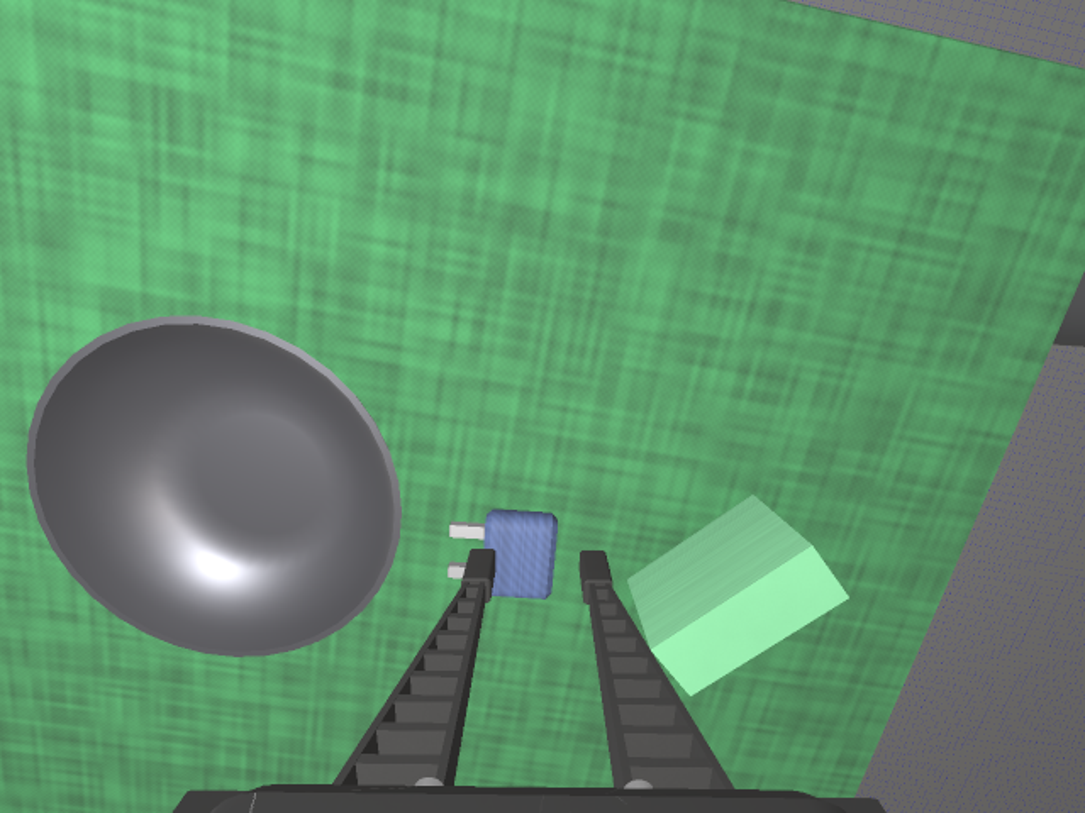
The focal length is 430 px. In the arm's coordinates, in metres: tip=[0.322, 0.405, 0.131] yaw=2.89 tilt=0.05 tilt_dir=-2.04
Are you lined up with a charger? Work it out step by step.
Charger: at (516, 551)
Where the gripper would land: (537, 494)
Offset right in the picture: about -0.010 m
Offset up in the picture: about -0.022 m
Picture right, in the arm's axes = (cos(yaw), sin(yaw)) = (cos(2.89), sin(2.89)) = (-0.969, 0.249)
Picture up, in the arm's axes = (-sin(yaw), cos(yaw)) = (-0.249, -0.969)
Move = offset right * picture right + offset up * picture up = -0.010 * (-0.969, 0.249) + (-0.022) * (-0.249, -0.969) = (0.015, 0.019) m
Target = tip + move = (0.322, 0.405) + (0.015, 0.019) = (0.337, 0.424) m
Length of the move = sqrt(0.015^2 + 0.019^2) = 0.024 m
Lined up (within 0.02 m)? 0.024 >= 0.02, so no
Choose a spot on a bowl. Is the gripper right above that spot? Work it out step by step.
Bowl: at (214, 486)
Where the gripper would land: (537, 494)
Offset right in the picture: about -0.155 m
Offset up in the picture: about 0.005 m
Picture right, in the arm's axes = (cos(yaw), sin(yaw)) = (cos(2.89), sin(2.89)) = (-0.969, 0.249)
Picture up, in the arm's axes = (-sin(yaw), cos(yaw)) = (-0.249, -0.969)
Move = offset right * picture right + offset up * picture up = -0.155 * (-0.969, 0.249) + 0.005 * (-0.249, -0.969) = (0.149, -0.043) m
Target = tip + move = (0.322, 0.405) + (0.149, -0.043) = (0.471, 0.362) m
Length of the move = sqrt(0.149^2 + (-0.043)^2) = 0.155 m
Lined up (within 0.02 m)? 0.155 >= 0.02, so no
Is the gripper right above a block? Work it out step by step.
Block: at (731, 593)
Where the gripper would land: (537, 494)
Offset right in the picture: about 0.078 m
Offset up in the picture: about -0.021 m
Picture right, in the arm's axes = (cos(yaw), sin(yaw)) = (cos(2.89), sin(2.89)) = (-0.969, 0.249)
Picture up, in the arm's axes = (-sin(yaw), cos(yaw)) = (-0.249, -0.969)
Move = offset right * picture right + offset up * picture up = 0.078 * (-0.969, 0.249) + (-0.021) * (-0.249, -0.969) = (-0.070, 0.040) m
Target = tip + move = (0.322, 0.405) + (-0.070, 0.040) = (0.252, 0.445) m
Length of the move = sqrt((-0.070)^2 + 0.040^2) = 0.081 m
Lined up (within 0.02 m)? 0.081 >= 0.02, so no
